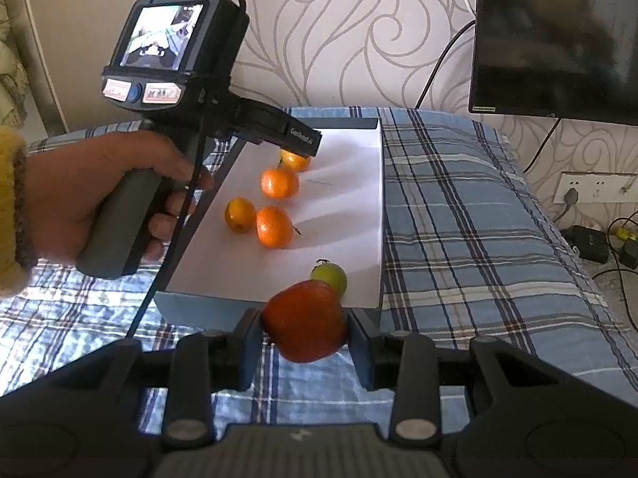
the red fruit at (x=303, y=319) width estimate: 26 mm.
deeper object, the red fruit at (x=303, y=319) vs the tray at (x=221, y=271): The tray.
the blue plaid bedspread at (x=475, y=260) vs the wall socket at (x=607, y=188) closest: The blue plaid bedspread.
